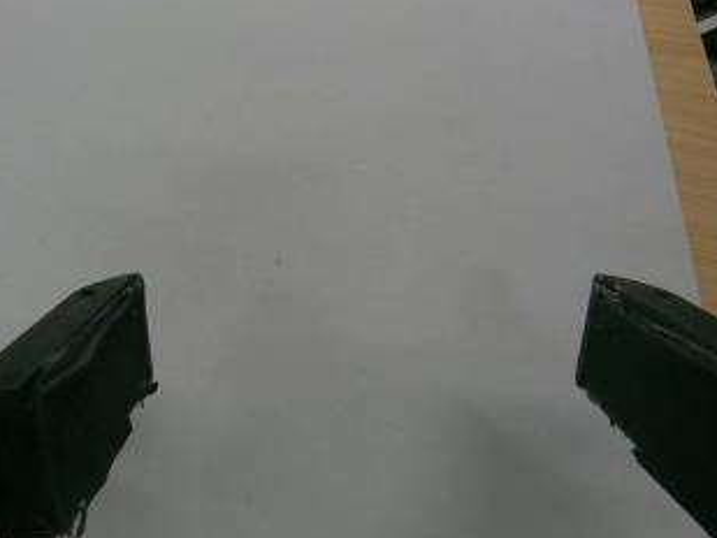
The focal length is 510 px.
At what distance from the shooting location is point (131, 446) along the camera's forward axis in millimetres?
113

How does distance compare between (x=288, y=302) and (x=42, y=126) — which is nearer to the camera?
(x=288, y=302)

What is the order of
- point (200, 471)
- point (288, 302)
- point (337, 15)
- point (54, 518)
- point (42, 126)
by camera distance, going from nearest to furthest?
point (54, 518), point (200, 471), point (288, 302), point (42, 126), point (337, 15)

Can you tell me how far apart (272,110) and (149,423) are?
0.357 feet

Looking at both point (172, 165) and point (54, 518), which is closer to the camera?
point (54, 518)

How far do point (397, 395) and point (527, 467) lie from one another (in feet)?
0.112

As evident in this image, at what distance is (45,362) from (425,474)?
8.7cm

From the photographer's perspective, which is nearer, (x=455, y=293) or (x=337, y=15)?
(x=455, y=293)

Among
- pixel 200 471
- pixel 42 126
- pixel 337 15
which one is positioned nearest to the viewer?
pixel 200 471

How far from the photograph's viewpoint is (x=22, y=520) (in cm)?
5.9

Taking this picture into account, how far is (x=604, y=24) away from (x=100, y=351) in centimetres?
23.1

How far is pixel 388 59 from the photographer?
7.52 inches

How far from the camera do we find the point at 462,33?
8.00 inches

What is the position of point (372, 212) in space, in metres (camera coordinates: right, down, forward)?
(0.004, -0.017, 0.154)

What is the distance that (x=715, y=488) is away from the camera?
0.069 metres

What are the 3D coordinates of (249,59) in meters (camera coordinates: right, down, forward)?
(-0.041, -0.078, 0.184)

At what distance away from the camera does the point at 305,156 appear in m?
0.163

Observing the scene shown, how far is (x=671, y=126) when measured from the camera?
0.209m

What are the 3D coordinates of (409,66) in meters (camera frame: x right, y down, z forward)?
(0.019, -0.076, 0.191)

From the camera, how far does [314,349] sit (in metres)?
0.130

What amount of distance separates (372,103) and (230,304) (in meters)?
0.090

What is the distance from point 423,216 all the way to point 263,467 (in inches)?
3.34

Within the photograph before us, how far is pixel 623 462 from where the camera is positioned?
12.5cm
